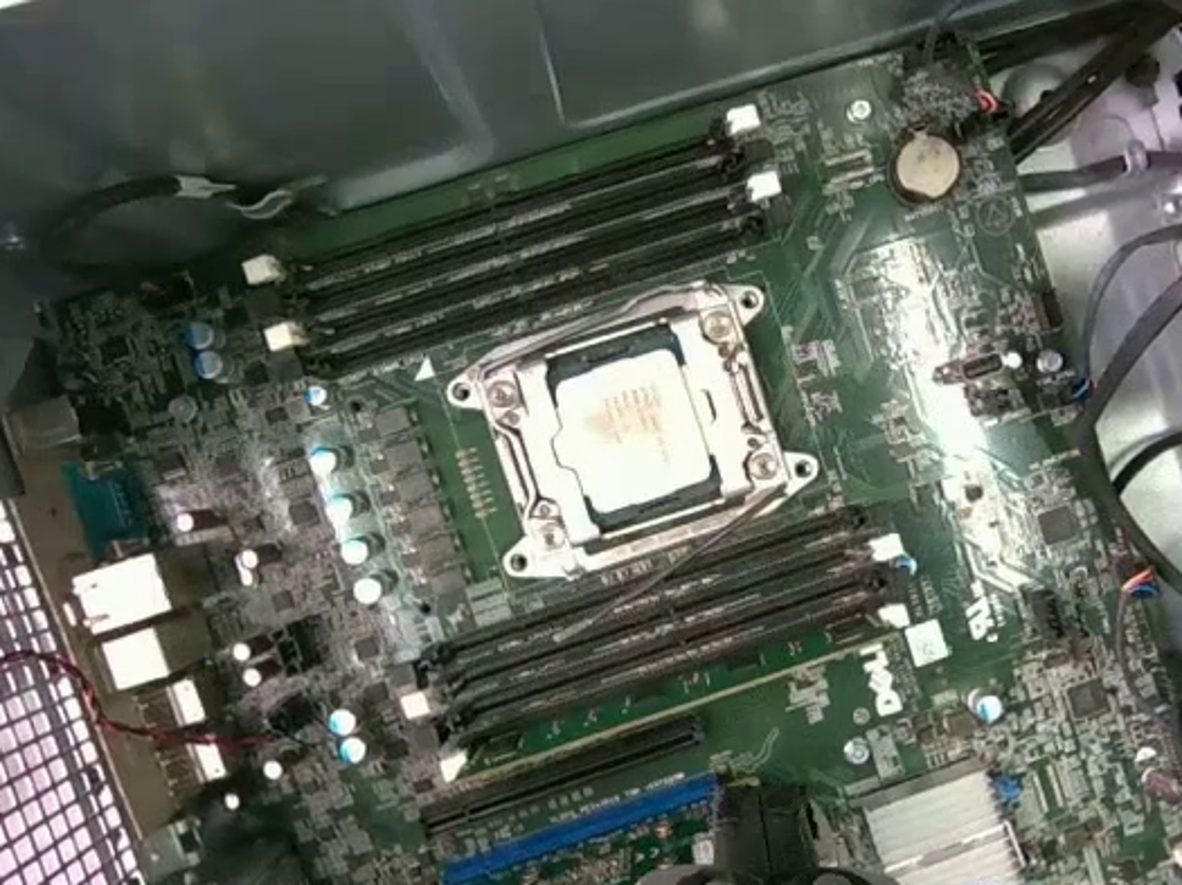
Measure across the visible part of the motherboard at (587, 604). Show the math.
Physical size ≈ 28.9 cm
Edges: (145, 717), (1076, 480)
Size in pixels = sqrt((1076 - 145)^2 + (717 - 480)^2) = 961 px
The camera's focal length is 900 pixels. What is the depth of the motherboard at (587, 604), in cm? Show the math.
Distance = focal length * physical size / size in pixels = 900 * 28.9 / 961 = 27.1 cm
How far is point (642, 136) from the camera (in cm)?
25.7
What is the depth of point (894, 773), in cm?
29.1
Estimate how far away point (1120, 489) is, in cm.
29.0
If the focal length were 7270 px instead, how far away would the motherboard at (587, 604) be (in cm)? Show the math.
Distance = focal length * physical size / size in pixels = 7270 * 28.9 / 961 = 218.6 cm
